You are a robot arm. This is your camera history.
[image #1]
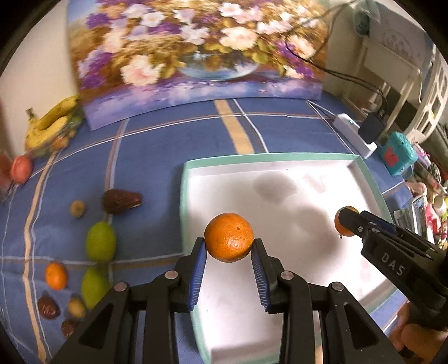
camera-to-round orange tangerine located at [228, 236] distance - 0.105 m.
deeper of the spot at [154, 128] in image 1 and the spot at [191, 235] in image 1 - The spot at [154, 128] in image 1.
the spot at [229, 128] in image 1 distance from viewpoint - 0.272 m.
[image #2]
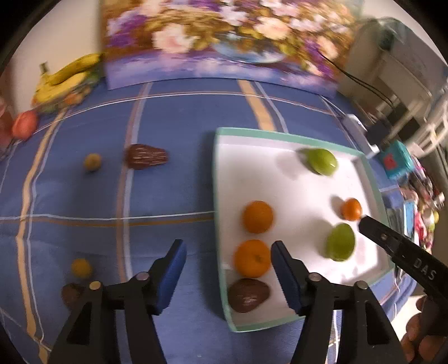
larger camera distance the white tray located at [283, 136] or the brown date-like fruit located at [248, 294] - The white tray.
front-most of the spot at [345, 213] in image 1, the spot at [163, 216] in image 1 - The spot at [345, 213] in image 1.
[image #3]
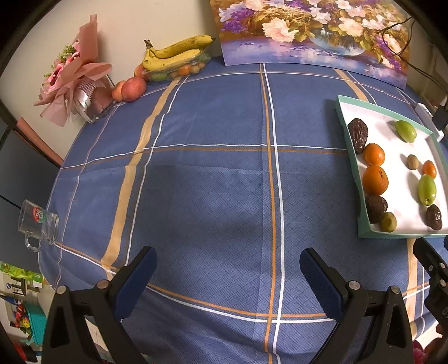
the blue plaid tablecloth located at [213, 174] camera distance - 0.224 m.
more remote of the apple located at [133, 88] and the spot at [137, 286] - The apple located at [133, 88].
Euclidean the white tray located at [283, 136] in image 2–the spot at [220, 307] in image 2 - 0.233 m.
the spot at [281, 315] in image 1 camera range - 0.144 m.
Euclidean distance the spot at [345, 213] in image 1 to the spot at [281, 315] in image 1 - 0.124 m.
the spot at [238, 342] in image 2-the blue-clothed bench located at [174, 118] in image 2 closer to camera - The spot at [238, 342] in image 2.
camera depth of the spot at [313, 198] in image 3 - 0.185 m.
